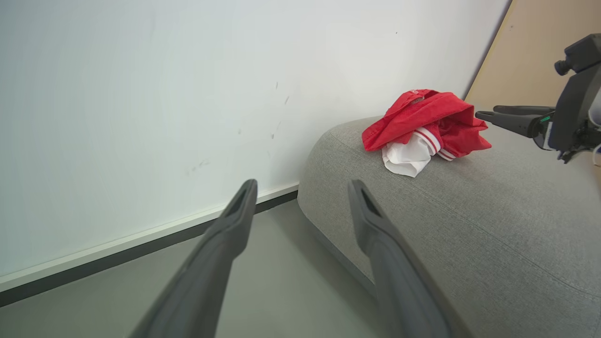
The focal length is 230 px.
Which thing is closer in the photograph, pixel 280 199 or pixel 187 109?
pixel 187 109

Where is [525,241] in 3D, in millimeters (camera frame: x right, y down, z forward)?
(307, 85, 297)

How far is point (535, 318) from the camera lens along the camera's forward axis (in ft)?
0.894

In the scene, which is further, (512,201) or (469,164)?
(469,164)

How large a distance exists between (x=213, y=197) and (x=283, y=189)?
0.717ft

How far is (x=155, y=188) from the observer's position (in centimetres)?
45.3

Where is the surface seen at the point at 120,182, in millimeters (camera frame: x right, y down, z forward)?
(-335, 6, 404)

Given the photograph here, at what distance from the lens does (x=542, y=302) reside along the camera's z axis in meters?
0.270

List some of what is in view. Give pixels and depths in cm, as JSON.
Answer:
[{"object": "wall", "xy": [140, 94], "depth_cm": 35.6}]

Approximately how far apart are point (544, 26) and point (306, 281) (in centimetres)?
147.9

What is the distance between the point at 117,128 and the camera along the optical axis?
0.359 meters

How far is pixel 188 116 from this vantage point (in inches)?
16.57

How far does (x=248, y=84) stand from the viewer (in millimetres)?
465

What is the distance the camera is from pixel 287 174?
0.687m

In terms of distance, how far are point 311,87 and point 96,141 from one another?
17.85 inches

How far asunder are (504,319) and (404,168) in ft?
0.827

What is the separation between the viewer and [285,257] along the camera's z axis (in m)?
0.587

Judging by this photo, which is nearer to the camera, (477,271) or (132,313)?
(477,271)
